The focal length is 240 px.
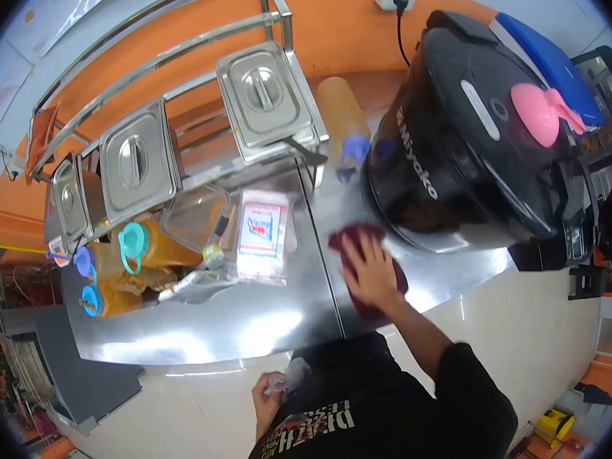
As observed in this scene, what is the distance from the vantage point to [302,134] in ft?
1.023

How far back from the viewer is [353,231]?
498 millimetres

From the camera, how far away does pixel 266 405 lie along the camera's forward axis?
1.218 ft

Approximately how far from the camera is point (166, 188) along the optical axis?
0.980 ft

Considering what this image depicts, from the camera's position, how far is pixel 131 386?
105.2 centimetres

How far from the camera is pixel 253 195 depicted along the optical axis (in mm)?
388

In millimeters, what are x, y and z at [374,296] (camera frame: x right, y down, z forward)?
(148, 144, 479)

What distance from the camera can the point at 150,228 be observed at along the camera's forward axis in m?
0.335

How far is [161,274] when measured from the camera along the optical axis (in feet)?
1.305

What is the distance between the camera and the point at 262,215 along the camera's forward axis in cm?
37.5

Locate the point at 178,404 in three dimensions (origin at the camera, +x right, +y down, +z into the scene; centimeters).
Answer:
(-97.4, 131.9, 121.1)
